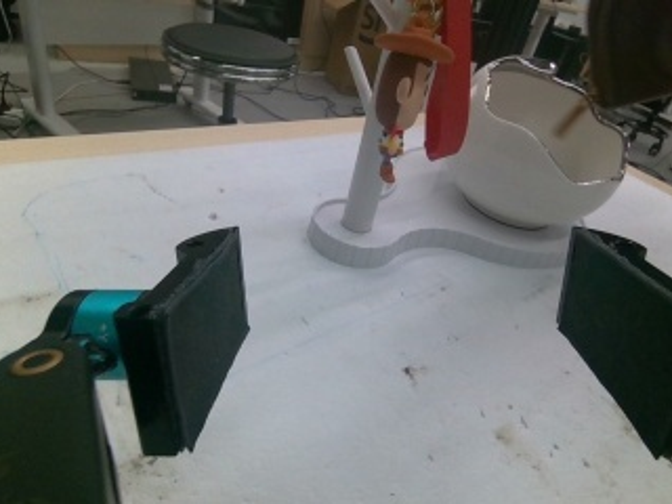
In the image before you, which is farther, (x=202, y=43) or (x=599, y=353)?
(x=202, y=43)

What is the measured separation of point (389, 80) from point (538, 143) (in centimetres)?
12.5

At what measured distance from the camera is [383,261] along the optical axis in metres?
0.287

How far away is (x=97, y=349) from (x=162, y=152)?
301 mm

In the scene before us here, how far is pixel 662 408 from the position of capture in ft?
0.228

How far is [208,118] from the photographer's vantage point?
191.5cm

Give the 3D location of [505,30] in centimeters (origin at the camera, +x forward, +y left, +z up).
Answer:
(231.5, -88.4, 115.6)

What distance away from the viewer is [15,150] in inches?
12.54

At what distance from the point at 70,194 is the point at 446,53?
0.757 ft

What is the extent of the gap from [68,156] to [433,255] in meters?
0.259

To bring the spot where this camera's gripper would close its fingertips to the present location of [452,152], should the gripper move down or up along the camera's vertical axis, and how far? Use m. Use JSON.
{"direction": "up", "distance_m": 0.065}

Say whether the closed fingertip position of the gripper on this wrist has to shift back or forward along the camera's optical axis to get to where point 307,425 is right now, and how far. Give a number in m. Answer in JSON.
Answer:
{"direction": "forward", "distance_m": 0.075}

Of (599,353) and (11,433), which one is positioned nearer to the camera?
(11,433)

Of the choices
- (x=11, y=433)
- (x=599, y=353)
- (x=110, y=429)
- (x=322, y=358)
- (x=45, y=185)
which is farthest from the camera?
(x=45, y=185)

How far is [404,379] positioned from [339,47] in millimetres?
2675

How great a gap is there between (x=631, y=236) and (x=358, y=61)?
31.0 centimetres

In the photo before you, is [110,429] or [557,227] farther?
[557,227]

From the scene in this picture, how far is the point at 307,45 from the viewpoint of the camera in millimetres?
2688

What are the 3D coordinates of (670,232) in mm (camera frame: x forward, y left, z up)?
(432, -334, 20)

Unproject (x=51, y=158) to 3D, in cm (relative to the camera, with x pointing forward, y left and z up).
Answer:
(31.8, 19.1, 6.3)

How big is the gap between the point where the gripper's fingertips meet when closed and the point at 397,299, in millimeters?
154

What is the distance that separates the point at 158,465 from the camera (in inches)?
6.46

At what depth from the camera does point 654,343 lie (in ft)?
0.235

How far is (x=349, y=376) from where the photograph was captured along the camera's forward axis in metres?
0.212

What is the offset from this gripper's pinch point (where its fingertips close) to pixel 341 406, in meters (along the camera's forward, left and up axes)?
(0.086, 0.014, -0.060)

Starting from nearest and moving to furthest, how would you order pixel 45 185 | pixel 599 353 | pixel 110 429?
pixel 599 353, pixel 110 429, pixel 45 185

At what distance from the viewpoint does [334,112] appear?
2333mm
